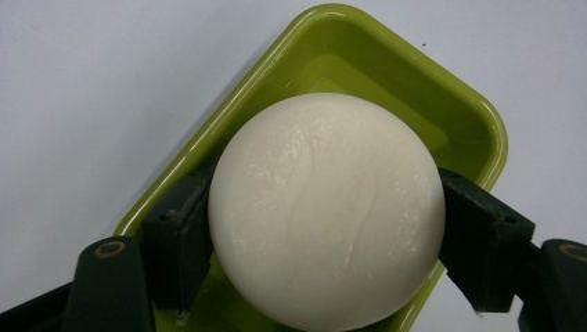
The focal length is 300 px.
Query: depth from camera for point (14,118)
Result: 134mm
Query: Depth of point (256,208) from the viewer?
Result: 73mm
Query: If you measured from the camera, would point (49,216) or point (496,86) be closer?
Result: point (49,216)
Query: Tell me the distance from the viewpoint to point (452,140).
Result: 125mm
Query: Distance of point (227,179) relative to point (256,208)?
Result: 11mm
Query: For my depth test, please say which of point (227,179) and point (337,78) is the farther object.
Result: point (337,78)
